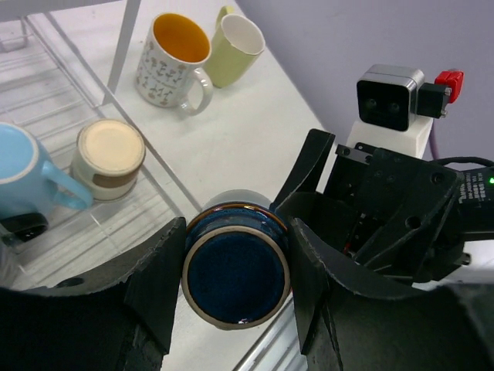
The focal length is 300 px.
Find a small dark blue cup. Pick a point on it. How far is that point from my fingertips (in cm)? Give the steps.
Where the fingertips would meet: pixel (235, 237), depth ≈ 14.8 cm
Small dark blue cup: pixel (235, 276), depth ≈ 13.7 cm
Forward = object depth − fingertip depth = 13.7 − 14.8 = -1.1 cm
Right of the fingertips ≈ 0.1 cm
Down from the fingertips ≈ 1.6 cm
Straight-line distance = √(forward² + right² + down²) = √((-1.1)² + 0.1² + 1.6²) = 1.9 cm
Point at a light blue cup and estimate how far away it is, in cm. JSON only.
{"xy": [32, 179], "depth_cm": 25.4}
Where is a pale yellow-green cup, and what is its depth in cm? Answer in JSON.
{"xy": [230, 50], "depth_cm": 48.8}
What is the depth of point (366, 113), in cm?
24.0
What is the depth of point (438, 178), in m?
0.19
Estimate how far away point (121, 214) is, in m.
0.42
